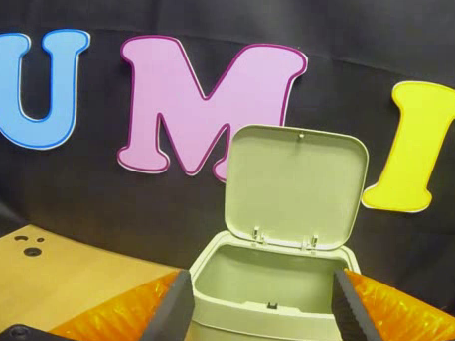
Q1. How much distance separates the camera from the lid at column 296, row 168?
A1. about 43.7 cm

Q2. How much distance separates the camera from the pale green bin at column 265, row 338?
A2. about 27.0 cm

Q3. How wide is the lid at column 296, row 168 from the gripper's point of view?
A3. about 19.2 cm

